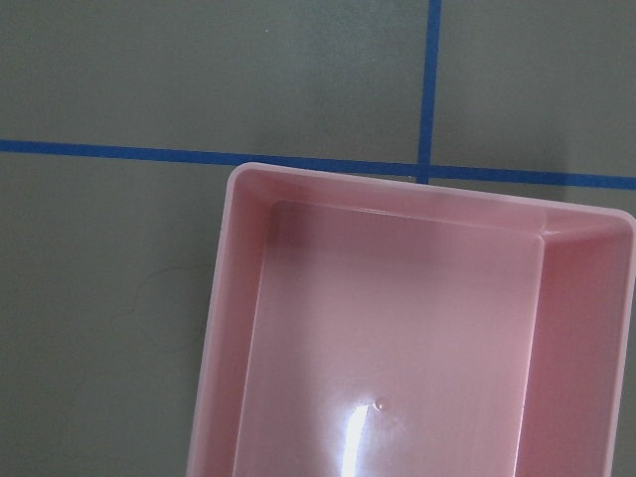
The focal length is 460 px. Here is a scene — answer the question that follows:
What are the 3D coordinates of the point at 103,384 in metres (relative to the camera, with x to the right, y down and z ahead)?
(-0.182, 0.124, 0.387)

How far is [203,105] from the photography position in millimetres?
388

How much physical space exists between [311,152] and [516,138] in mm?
167

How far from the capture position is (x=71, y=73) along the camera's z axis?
395mm

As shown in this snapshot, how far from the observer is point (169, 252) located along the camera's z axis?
387 mm

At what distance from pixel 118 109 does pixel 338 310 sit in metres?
0.252

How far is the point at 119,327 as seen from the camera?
388mm

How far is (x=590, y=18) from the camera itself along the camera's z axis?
0.373m

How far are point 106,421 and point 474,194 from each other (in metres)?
0.345

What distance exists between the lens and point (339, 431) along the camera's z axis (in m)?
0.372

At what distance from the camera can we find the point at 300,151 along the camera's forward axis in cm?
38.3

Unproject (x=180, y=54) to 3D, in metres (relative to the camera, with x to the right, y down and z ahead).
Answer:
(-0.118, -0.156, 0.390)

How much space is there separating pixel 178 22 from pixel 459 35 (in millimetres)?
237

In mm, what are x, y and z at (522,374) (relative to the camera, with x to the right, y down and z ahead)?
(162, 109, 366)

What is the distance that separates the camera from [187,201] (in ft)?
1.270

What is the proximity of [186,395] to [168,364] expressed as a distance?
0.030 meters

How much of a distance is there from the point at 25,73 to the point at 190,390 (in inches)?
12.14

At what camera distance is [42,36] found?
0.397 metres
